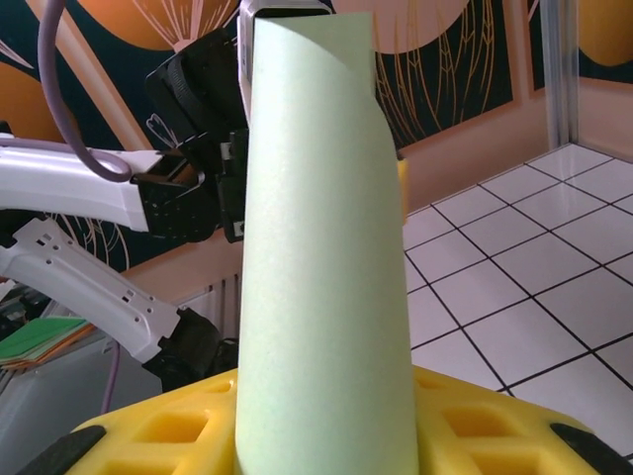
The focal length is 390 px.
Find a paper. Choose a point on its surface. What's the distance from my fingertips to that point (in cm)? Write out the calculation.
Where the fingertips would meet: pixel (324, 385), depth ≈ 9.3 cm
Paper: pixel (326, 406), depth ≈ 5.7 cm
Forward = object depth − fingertip depth = 5.7 − 9.3 = -3.6 cm
Right of the fingertips ≈ 0.0 cm
Down from the fingertips ≈ -1.0 cm
Distance = √(forward² + right² + down²) = √((-3.6)² + 0.0² + (-1.0)²) = 3.7 cm
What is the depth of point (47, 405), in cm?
67.2
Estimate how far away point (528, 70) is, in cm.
73.8
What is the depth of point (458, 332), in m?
0.50
